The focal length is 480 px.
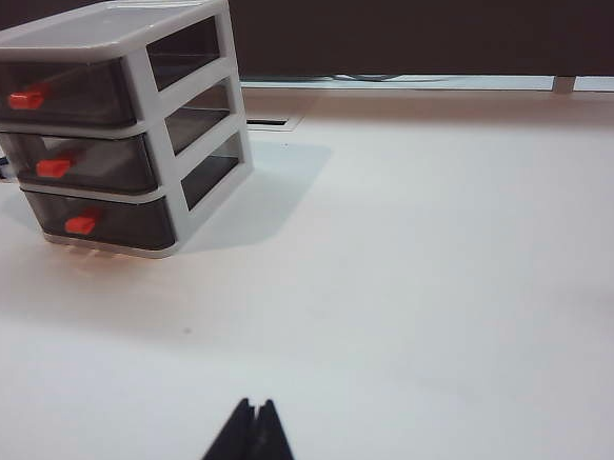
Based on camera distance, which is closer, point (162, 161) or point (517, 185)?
point (162, 161)

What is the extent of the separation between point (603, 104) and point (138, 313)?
1.819 feet

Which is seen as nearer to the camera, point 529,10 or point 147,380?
point 147,380

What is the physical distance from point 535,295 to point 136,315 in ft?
0.85

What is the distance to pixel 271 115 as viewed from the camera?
2.015ft

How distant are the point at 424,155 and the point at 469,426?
30.7 cm

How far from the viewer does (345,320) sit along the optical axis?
0.985 feet

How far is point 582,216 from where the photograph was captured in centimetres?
37.5

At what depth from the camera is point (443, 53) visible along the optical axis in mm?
598

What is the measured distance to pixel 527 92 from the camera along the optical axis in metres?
0.61

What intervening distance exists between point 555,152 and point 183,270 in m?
0.37

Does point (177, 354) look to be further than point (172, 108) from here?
No

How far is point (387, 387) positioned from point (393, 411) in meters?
0.01

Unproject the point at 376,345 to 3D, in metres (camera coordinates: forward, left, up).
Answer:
(0.281, -0.041, -0.068)

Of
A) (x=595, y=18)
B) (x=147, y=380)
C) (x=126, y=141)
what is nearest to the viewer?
(x=147, y=380)

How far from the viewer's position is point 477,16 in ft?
1.85

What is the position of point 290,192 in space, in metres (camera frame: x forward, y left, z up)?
(0.443, 0.016, 0.035)

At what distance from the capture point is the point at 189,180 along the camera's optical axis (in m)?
0.40

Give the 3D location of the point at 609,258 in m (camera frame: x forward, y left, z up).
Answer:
(0.332, -0.207, -0.020)

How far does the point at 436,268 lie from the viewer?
0.34m

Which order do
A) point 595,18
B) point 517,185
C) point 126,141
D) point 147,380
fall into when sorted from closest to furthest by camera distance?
point 147,380 < point 126,141 < point 517,185 < point 595,18

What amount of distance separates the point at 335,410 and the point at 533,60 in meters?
0.51

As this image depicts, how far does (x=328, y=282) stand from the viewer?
13.08 inches
